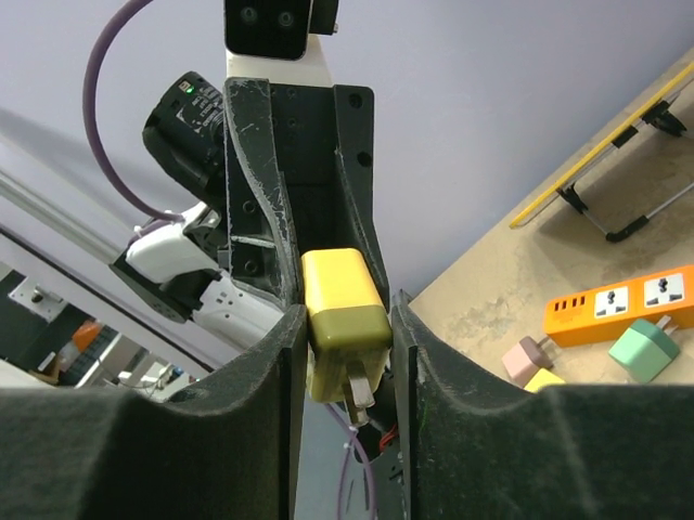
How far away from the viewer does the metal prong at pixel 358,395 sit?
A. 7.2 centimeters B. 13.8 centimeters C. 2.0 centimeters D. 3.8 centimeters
B

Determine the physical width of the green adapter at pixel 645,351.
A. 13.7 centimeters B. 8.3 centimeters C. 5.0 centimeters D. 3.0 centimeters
C

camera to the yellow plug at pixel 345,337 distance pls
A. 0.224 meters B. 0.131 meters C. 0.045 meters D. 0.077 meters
B

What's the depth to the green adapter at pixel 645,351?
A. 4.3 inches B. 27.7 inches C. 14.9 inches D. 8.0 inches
C

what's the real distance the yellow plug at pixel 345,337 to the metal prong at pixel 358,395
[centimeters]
2.2 centimeters

